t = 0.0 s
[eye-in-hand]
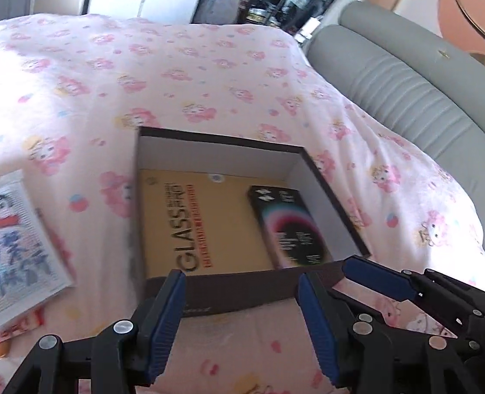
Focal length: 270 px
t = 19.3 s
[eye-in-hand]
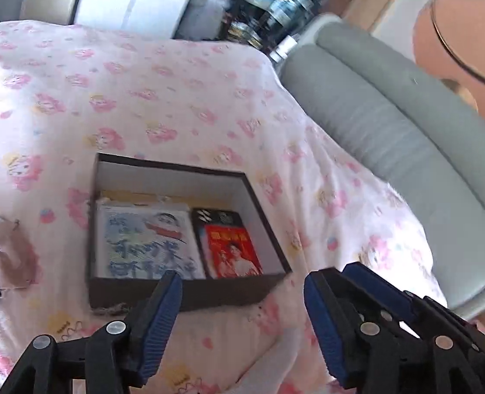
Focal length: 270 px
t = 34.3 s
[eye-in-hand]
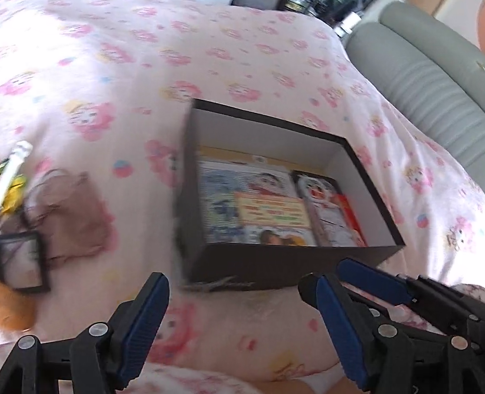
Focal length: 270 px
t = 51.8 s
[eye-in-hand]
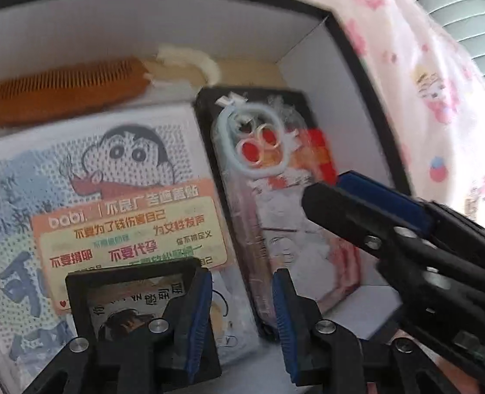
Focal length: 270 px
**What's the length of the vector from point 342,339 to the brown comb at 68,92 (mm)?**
196

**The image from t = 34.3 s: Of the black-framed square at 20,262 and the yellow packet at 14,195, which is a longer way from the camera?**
yellow packet

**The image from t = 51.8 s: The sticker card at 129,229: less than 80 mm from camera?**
no

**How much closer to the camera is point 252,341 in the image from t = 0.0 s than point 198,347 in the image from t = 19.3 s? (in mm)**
61

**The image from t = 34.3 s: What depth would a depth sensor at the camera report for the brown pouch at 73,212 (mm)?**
276

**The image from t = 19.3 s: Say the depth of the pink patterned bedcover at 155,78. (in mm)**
869

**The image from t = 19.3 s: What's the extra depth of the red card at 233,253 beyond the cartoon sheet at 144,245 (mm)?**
78

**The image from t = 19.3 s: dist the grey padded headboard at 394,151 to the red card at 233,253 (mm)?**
753

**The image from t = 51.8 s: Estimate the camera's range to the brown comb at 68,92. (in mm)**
140

